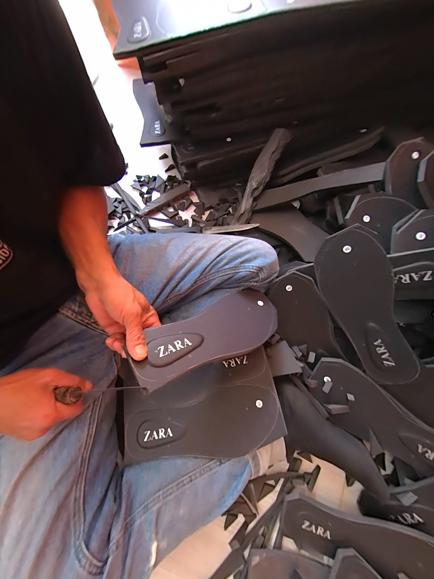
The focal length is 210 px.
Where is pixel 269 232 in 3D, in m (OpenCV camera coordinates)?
(0.125, -0.134, 0.484)

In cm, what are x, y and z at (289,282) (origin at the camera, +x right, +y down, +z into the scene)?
(13.2, -1.2, 37.4)

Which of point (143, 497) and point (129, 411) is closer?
point (143, 497)

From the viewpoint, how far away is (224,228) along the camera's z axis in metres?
0.509

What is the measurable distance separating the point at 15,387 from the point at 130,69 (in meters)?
1.088

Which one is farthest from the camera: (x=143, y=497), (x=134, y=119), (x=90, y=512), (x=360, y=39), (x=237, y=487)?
(x=134, y=119)

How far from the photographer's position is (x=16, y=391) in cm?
23.5

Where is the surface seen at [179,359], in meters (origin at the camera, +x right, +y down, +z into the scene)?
(-0.049, 0.092, 0.268)

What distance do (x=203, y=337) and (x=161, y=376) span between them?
78 millimetres

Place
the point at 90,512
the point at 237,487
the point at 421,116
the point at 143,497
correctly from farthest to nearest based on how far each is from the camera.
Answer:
1. the point at 421,116
2. the point at 237,487
3. the point at 143,497
4. the point at 90,512

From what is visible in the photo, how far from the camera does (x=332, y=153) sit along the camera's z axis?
18.94 inches

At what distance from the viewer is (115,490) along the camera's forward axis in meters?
0.298

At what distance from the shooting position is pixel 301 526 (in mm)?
344

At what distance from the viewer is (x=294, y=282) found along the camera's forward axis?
14.56 inches

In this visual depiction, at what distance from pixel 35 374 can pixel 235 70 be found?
58.7 cm

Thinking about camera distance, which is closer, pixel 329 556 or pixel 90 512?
pixel 90 512

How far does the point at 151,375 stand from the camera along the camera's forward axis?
0.246 meters

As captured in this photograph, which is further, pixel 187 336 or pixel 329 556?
pixel 329 556

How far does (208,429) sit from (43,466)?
227mm

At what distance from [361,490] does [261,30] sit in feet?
2.643

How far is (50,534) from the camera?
9.41 inches

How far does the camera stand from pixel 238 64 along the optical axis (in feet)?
1.227

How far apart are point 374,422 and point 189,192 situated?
2.111ft
